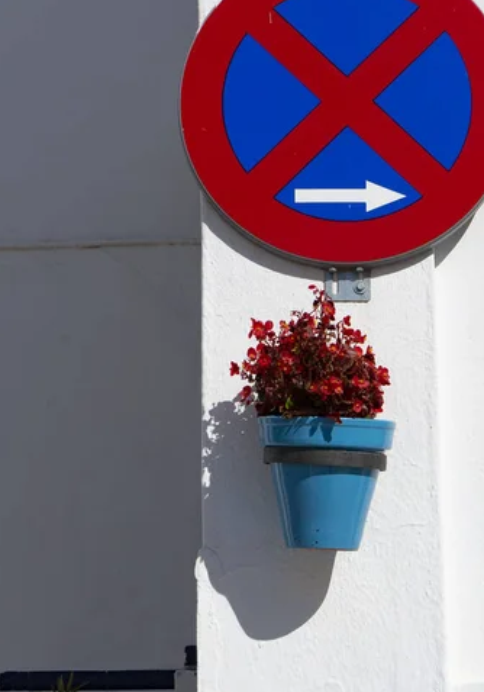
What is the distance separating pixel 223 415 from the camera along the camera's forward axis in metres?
3.37

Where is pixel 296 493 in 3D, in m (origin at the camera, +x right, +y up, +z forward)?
(0.12, -0.33, 3.10)

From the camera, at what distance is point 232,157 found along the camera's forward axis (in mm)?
3385

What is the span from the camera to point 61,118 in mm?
4834

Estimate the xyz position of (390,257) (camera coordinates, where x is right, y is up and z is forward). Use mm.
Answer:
(355, 211, 3352)

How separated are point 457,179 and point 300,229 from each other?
1.30 feet

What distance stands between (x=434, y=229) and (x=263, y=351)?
55cm

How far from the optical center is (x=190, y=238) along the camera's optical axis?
4725mm

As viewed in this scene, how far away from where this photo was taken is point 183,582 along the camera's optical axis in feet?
14.9

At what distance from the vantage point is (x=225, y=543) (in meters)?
3.33

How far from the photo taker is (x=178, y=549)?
14.9 ft

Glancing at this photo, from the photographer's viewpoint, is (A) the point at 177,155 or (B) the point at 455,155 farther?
(A) the point at 177,155

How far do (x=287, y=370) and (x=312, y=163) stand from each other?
1.90 feet

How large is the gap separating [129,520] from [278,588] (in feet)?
4.42

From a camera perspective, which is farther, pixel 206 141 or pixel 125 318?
pixel 125 318

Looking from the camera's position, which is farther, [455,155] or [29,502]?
[29,502]

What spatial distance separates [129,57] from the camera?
4.86m

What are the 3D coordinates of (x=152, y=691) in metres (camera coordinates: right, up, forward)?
(-0.28, -1.09, 4.48)

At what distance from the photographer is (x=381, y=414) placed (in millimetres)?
3353

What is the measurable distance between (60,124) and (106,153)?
194 mm

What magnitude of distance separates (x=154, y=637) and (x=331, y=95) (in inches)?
77.8
